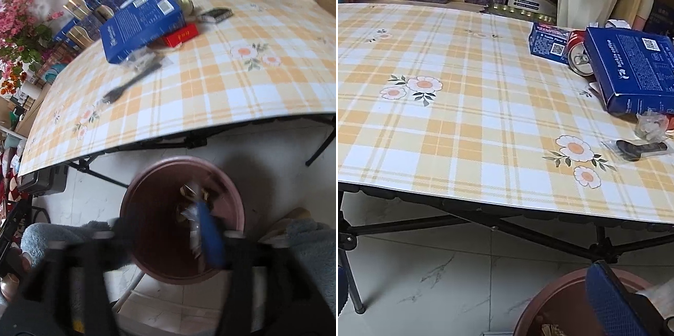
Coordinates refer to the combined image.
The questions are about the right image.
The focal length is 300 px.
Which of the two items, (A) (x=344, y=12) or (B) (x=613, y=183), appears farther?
(A) (x=344, y=12)

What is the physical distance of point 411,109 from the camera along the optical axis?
0.27m

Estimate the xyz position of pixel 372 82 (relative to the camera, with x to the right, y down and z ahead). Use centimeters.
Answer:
(-14.5, -9.7, 29.3)

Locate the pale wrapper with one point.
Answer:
(664, 292)

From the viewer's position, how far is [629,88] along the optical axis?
0.34 meters

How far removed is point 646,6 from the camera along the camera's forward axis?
66.4cm

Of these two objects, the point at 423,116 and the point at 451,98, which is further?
the point at 451,98

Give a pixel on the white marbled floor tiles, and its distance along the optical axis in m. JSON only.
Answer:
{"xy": [418, 283], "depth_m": 0.632}

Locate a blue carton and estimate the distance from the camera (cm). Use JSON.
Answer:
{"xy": [639, 71], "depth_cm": 35.2}

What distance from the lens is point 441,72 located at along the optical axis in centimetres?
34.1

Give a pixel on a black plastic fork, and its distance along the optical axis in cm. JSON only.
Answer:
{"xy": [639, 148], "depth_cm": 31.5}

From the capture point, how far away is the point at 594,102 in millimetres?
381

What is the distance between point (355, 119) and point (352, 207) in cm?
58.0

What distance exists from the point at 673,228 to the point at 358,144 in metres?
0.29

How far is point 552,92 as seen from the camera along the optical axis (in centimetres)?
36.7

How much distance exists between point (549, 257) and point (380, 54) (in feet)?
2.14

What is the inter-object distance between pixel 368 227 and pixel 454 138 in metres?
0.20

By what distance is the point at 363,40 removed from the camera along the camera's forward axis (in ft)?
1.25

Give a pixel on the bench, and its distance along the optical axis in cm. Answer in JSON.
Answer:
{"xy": [370, 110], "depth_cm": 25.3}

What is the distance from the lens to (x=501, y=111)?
0.992 ft

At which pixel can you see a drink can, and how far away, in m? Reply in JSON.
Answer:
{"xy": [579, 54], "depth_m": 0.425}

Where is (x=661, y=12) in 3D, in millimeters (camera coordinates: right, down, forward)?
(596, -571, 879)

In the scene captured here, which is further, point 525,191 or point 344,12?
point 344,12
